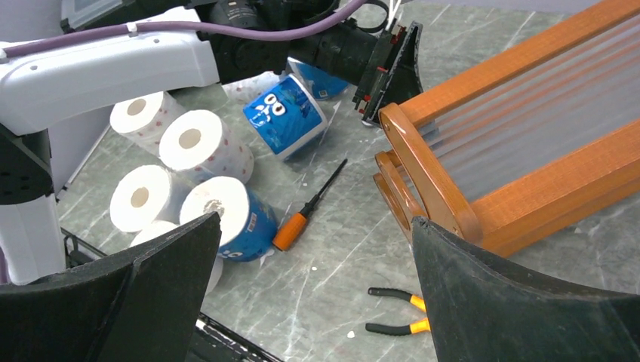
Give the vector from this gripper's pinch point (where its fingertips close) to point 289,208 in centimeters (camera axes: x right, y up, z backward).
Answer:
(-5.6, -3.0, -40.3)

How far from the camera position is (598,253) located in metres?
0.415

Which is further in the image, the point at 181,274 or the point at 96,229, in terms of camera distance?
the point at 96,229

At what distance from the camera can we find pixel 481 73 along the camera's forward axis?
0.226 m

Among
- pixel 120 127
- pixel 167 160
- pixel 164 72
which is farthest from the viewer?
pixel 120 127

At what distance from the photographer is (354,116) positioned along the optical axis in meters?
0.593

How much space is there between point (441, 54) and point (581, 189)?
0.484 meters

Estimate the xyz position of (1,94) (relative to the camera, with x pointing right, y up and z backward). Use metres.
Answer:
(-0.246, 0.064, -0.246)

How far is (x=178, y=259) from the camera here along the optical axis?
10.8cm

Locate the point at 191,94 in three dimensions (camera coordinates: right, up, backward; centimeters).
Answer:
(-30.0, 18.9, -72.6)

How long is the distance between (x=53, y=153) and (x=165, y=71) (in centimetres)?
62.0

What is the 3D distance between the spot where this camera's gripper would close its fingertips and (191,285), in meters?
0.057

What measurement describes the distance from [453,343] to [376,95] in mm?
254

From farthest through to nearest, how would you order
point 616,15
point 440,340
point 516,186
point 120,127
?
point 120,127 > point 616,15 > point 516,186 > point 440,340

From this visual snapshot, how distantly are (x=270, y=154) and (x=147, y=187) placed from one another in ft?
0.687

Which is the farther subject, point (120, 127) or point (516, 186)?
point (120, 127)

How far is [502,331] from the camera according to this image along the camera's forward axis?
71 millimetres

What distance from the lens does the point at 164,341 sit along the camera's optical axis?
0.100 m

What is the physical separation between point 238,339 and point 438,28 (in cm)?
64.9

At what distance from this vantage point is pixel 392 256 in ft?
1.571

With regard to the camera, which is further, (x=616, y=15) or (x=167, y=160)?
(x=167, y=160)

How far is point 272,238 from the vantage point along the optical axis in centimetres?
52.6

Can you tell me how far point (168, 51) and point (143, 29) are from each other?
29 millimetres

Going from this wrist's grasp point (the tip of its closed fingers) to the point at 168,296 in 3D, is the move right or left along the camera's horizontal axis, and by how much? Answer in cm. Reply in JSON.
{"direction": "left", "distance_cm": 4.4}

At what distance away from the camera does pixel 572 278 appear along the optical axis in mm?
412

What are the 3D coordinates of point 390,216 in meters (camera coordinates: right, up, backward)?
(0.099, -0.057, -0.503)

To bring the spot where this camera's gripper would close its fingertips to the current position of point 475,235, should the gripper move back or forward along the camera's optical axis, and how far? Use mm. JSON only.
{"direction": "forward", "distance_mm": 28}
